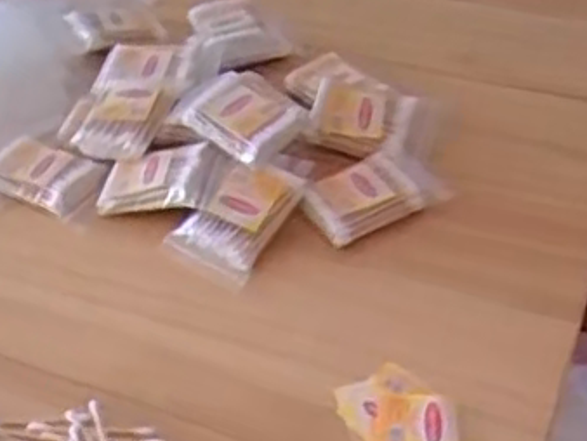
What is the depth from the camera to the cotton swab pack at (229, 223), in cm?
65.6
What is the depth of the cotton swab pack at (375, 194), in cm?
67.6
